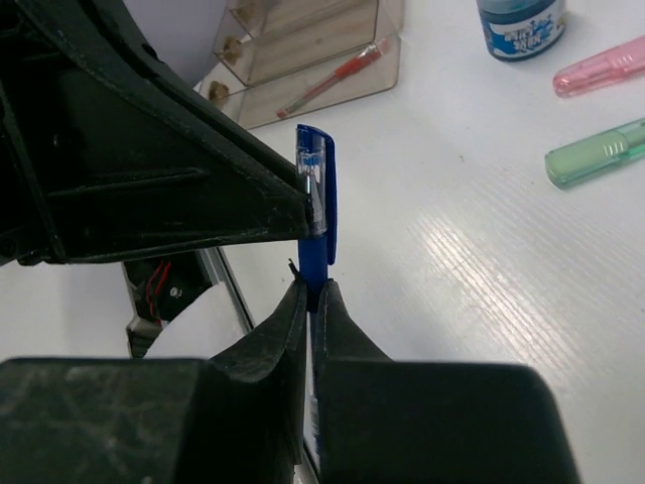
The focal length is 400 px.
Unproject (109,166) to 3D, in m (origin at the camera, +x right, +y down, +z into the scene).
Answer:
(-0.070, -0.023, 0.124)

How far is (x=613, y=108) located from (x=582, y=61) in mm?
47

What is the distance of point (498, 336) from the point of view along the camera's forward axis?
10.44 inches

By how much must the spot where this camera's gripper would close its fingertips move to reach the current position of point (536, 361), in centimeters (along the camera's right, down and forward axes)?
(13.6, 5.8, 9.9)

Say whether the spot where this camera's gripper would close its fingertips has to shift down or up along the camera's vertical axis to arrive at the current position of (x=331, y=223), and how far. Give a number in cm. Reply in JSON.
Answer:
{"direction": "up", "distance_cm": 2.5}

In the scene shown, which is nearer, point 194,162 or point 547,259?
point 194,162

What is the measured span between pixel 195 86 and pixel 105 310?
0.381 metres

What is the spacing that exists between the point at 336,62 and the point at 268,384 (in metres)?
0.469

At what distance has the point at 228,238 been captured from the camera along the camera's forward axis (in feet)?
0.421

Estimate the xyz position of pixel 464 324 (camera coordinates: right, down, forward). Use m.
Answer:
(0.094, 0.060, 0.279)

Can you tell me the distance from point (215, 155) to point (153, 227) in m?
0.033

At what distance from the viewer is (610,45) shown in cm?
30.6

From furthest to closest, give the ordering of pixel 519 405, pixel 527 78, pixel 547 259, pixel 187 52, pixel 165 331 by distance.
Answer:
1. pixel 187 52
2. pixel 165 331
3. pixel 527 78
4. pixel 547 259
5. pixel 519 405

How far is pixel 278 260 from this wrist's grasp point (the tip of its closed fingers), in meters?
0.245

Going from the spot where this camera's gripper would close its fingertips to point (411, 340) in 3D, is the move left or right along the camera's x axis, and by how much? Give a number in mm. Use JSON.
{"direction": "right", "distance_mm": 66}

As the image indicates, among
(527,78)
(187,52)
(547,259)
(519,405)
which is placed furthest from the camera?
(187,52)

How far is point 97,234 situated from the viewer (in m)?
0.131

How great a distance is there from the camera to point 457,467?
29 mm

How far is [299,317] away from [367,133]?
32.2 cm

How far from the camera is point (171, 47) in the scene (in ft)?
1.970

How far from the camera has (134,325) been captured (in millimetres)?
463

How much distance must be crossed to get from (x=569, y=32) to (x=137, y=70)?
35.2cm

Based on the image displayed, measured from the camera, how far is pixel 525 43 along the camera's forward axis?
1.064 ft

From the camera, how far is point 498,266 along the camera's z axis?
0.928ft

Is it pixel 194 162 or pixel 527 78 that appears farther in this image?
pixel 527 78

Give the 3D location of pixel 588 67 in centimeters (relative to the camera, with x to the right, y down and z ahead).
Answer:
(19.5, -13.1, 29.7)
